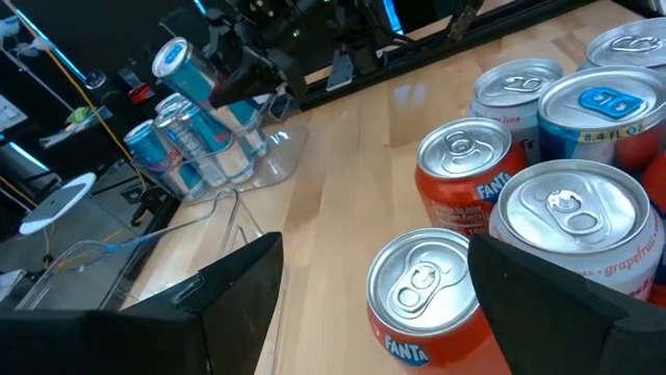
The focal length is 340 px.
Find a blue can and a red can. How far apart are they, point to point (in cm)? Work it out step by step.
Blue can: pixel (156, 152), depth ≈ 52.0 cm
Red can: pixel (470, 157), depth ≈ 19.2 cm
Difference in the image plane ≈ 35.8 cm
Depth difference = 52.0 - 19.2 = 32.8 cm
Straight-line distance = √(difference in the image plane² + depth difference²) = √(35.8² + 32.8²) = 48.6 cm
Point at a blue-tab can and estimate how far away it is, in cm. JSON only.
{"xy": [602, 108], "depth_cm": 16.1}
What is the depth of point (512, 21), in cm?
52.1
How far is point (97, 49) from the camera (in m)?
3.110
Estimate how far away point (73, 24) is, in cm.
297.5
